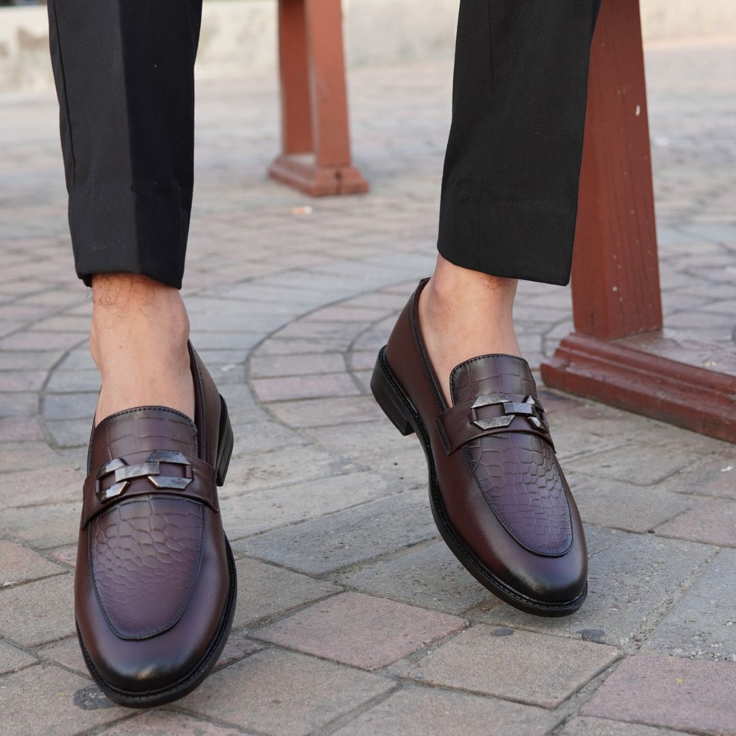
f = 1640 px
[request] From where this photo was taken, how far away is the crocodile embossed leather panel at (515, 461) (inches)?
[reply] approx. 44.5 in
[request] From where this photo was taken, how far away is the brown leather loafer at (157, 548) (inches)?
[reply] approx. 40.9 in
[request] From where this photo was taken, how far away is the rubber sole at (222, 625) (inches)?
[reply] approx. 40.4 in
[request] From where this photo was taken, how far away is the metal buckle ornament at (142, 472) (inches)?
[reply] approx. 41.7 in
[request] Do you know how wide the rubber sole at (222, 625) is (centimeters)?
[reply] approx. 9.3 cm
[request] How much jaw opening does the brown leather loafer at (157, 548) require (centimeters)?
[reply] approx. 9.6 cm
